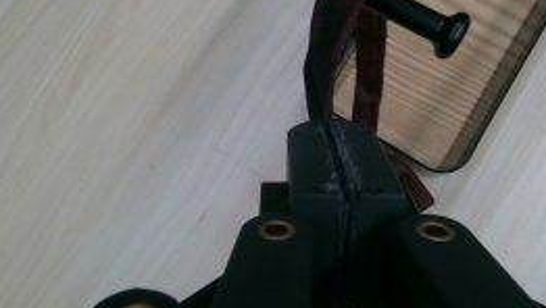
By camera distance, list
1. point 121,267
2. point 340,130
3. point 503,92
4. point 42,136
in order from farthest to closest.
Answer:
point 42,136, point 121,267, point 503,92, point 340,130

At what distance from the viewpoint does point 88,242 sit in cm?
32.5

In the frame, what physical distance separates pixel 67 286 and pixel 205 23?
210mm

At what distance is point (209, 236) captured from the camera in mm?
311

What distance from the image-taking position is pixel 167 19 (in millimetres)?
341

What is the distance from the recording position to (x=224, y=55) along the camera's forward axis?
32.9 centimetres

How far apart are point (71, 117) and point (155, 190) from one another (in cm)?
8.8

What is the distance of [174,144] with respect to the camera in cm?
32.5

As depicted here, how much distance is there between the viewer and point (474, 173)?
0.289m

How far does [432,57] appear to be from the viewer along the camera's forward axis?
0.296 metres

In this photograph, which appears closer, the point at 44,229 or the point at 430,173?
the point at 430,173

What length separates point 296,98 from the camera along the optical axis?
316 mm

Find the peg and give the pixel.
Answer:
(430, 19)

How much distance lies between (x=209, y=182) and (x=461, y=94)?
0.179m

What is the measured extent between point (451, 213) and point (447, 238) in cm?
23.1

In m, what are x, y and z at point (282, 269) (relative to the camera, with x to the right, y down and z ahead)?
(0.001, 0.017, 0.067)

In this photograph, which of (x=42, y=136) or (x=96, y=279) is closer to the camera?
(x=96, y=279)

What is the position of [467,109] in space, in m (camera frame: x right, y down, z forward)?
(0.127, -0.029, 0.288)
